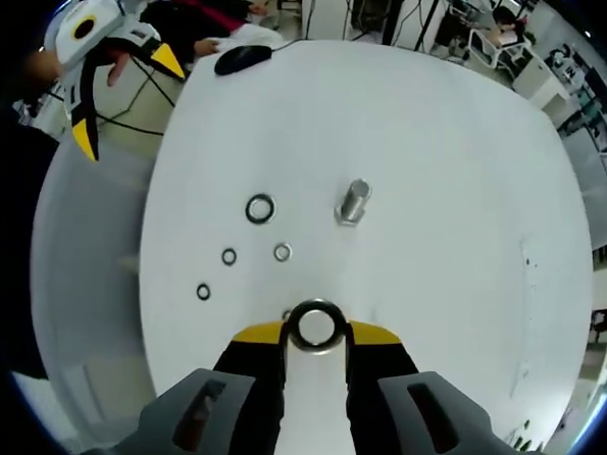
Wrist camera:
Q: How far is pixel 378,246 away from pixel 270,178 (cm)?
A: 14.6 centimeters.
Q: If I drew a straight line from pixel 296,249 to pixel 371,224, how long would it be (cm)?
A: 8.7 centimeters.
Q: please estimate depth for pixel 295,392
I need it in cm.
A: 18.9 centimeters.
Q: Who's farther from the camera here, pixel 371,224 or pixel 248,134?
A: Pixel 248,134.
Q: What's the camera depth reading for pixel 270,178 (cm)?
A: 24.9 centimeters.
